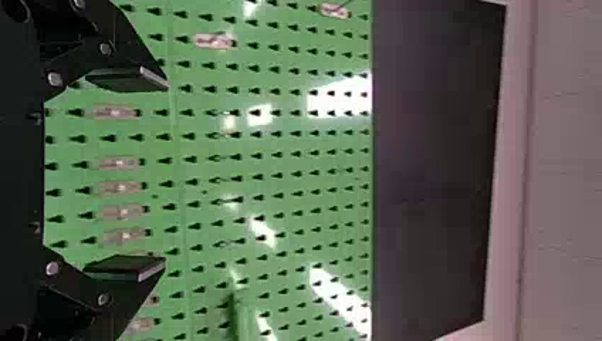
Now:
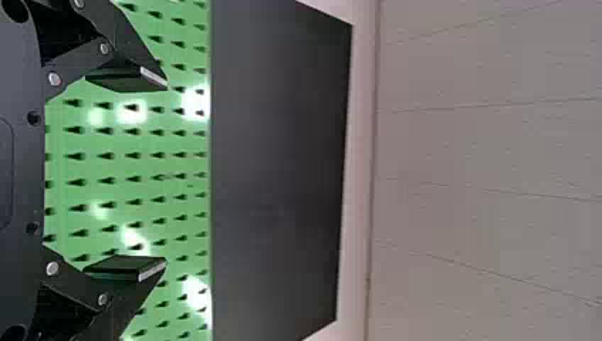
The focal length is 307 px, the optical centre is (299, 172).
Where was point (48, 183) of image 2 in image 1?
[261, 176]
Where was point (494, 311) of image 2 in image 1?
out of view
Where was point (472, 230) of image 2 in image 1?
out of view
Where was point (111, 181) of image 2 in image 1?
[298, 174]
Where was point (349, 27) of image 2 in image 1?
[503, 7]
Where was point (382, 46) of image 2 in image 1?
[541, 22]
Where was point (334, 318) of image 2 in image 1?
[481, 318]
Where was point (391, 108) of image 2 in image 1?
[553, 92]
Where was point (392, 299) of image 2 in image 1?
[554, 307]
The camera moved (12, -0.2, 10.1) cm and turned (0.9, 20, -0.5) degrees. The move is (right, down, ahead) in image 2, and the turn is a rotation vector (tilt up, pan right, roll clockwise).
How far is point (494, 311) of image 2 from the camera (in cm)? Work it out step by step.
Same point in image 1: out of view, so can't triangulate
Estimated depth ~ 108.7 cm
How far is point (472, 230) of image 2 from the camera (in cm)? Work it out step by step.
Same point in image 1: out of view, so can't triangulate
Estimated depth ~ 112.5 cm
